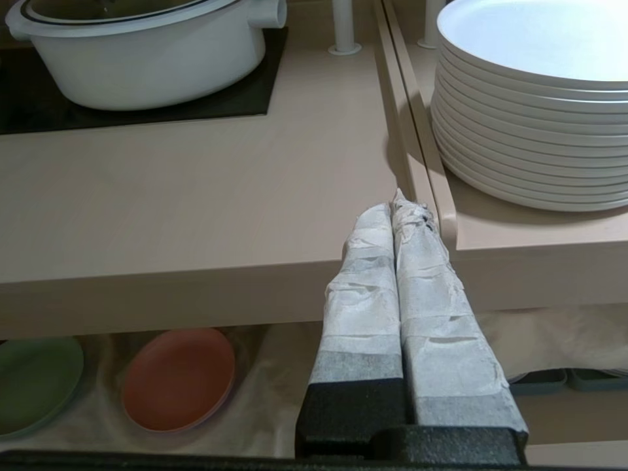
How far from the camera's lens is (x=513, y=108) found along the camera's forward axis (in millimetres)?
299

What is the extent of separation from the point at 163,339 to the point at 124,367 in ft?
0.27

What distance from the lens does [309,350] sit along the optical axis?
0.74m

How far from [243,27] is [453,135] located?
35.6 centimetres

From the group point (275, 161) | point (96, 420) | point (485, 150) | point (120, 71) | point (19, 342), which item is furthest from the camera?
point (19, 342)

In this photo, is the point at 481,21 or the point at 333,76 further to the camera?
the point at 333,76

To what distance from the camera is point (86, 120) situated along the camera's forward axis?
1.909 feet

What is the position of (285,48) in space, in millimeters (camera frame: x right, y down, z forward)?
(-43, -302, 687)

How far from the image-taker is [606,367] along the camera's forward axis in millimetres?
622

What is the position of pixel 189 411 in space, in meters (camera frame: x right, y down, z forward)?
(-0.197, 0.283, 0.699)

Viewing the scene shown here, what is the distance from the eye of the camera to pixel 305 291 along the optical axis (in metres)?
0.38

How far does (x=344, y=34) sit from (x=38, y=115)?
0.44m

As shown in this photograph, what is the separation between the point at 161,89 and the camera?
561 millimetres

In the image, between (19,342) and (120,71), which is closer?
(120,71)

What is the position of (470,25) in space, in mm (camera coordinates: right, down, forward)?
(138, -186, 359)

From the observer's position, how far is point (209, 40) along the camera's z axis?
1.793 ft

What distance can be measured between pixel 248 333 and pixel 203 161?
396mm

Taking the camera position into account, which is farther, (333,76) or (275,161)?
(333,76)

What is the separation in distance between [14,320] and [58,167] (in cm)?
17.8

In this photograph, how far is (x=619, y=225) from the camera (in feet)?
1.07

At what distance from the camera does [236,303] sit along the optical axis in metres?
0.40

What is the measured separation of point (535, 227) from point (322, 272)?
18.3 centimetres

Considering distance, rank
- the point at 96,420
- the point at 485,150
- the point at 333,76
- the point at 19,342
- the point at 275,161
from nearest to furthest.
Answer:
the point at 485,150
the point at 275,161
the point at 333,76
the point at 96,420
the point at 19,342
